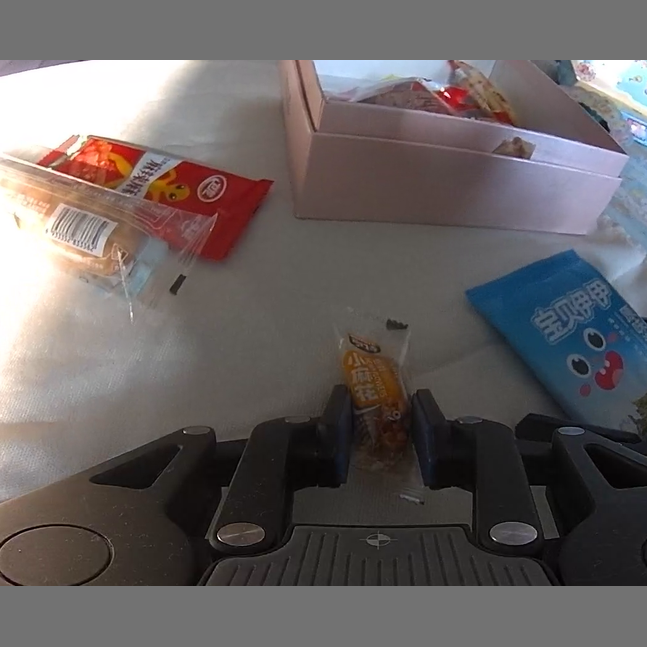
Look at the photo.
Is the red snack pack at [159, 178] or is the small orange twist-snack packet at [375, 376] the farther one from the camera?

The red snack pack.

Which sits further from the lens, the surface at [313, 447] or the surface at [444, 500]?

The surface at [444, 500].

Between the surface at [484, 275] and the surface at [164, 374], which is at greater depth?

The surface at [484, 275].

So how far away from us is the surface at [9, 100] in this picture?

About 26.0 centimeters.

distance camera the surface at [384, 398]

About 13.7 centimeters.

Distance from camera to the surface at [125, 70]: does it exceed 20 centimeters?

Yes.

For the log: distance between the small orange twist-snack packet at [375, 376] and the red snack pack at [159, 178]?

About 15.2 centimeters.

